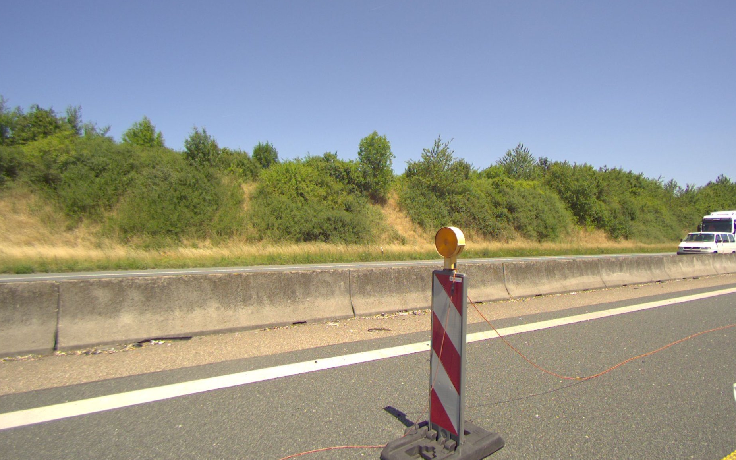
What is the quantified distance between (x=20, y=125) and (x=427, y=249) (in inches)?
1237

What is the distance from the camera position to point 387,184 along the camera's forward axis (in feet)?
125

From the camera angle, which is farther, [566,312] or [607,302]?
[607,302]

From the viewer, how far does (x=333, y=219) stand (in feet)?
97.4

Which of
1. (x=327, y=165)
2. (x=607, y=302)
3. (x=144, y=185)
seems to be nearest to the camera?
(x=607, y=302)

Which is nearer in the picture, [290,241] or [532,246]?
[290,241]

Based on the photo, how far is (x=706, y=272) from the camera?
14.5m

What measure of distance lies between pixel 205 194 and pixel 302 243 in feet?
24.2

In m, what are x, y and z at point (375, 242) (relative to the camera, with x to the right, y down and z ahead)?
(0.59, 0.90, 28.06)

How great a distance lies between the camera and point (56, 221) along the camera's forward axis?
2270 centimetres

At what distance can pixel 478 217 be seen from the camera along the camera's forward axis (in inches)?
1554

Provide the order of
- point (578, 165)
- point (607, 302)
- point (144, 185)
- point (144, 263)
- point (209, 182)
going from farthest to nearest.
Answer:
1. point (578, 165)
2. point (209, 182)
3. point (144, 185)
4. point (144, 263)
5. point (607, 302)

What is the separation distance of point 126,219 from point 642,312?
25.1m

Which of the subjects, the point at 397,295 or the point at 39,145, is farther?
the point at 39,145

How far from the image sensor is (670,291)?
9.79 meters

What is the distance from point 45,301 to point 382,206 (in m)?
33.5

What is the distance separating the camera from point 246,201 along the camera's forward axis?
2992 centimetres

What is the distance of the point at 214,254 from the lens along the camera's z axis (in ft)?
71.9

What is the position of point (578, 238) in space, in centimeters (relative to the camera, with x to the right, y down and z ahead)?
(2567, 99, 4722)

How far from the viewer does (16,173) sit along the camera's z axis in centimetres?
2409

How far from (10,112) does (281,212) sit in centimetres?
2051

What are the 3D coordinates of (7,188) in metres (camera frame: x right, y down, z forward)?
(-21.07, -2.36, 23.13)

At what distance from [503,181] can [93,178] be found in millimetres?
39991
